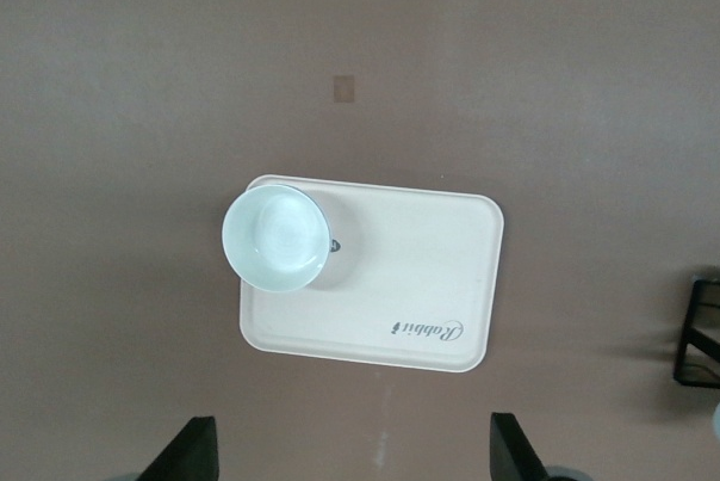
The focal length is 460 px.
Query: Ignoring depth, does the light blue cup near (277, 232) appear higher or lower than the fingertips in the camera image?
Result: higher
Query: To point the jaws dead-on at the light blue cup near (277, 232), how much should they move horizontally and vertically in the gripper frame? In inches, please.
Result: 4.7 left and 1.9 up
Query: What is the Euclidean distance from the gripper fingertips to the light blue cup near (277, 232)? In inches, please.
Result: 16.2
